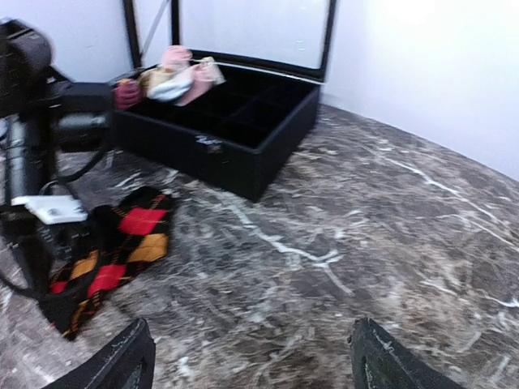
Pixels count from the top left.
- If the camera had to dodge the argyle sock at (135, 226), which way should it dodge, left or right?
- right
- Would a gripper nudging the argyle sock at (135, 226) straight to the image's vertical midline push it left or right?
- right
